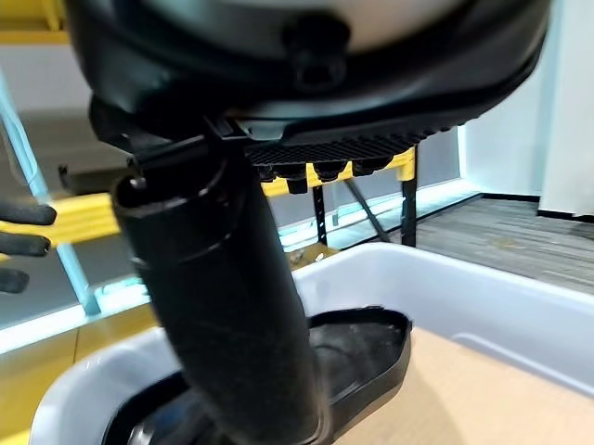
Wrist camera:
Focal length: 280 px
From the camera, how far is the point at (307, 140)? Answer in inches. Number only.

2.6

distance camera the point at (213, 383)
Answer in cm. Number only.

6.8

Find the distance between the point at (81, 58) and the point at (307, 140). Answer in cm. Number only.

4.6

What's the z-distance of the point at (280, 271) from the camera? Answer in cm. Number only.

6.6

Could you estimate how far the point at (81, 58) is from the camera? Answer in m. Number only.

0.051

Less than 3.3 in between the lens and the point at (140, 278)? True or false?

True.

